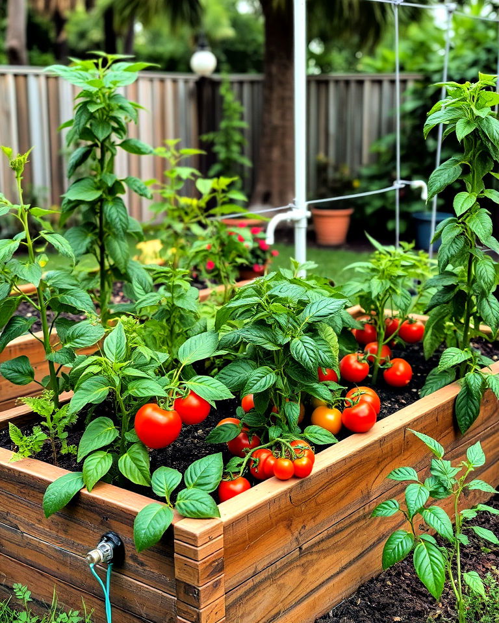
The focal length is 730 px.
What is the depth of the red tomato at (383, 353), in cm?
253.1
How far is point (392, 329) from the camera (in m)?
2.680
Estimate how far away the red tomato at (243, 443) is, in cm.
190.0
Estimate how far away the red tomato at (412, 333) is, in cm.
270.5
